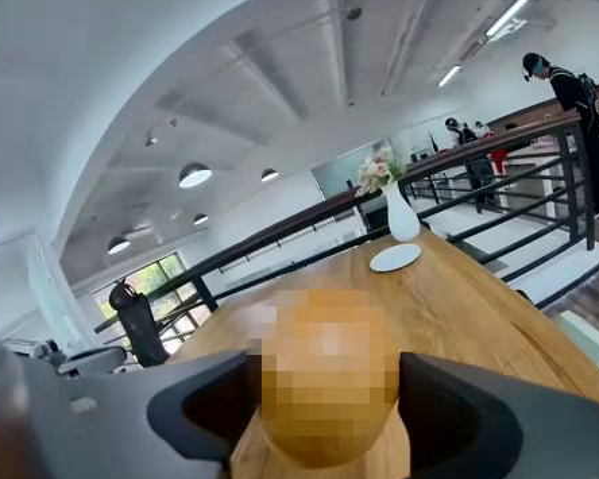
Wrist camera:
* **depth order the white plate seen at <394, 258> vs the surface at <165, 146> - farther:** the surface at <165, 146>
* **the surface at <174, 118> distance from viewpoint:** 3.3 m
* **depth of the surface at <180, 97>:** 2.9 m
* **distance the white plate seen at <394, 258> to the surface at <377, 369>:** 0.5 m
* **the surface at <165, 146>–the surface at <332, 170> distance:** 5.0 m
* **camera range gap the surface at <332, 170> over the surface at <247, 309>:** 6.1 m
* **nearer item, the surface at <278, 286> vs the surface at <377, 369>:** the surface at <377, 369>
